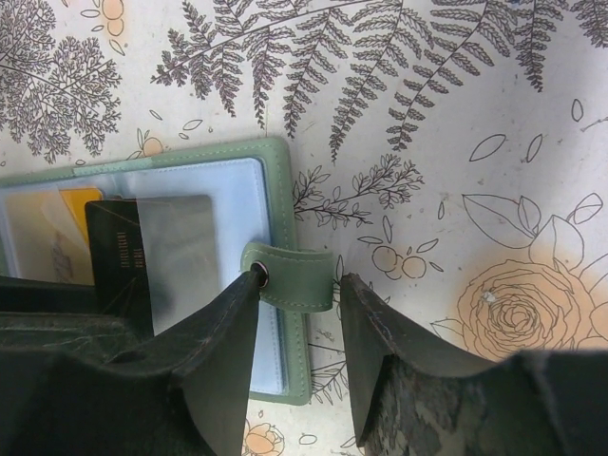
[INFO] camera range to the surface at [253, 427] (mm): 177
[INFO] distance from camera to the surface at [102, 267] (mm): 169
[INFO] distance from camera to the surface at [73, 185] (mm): 178
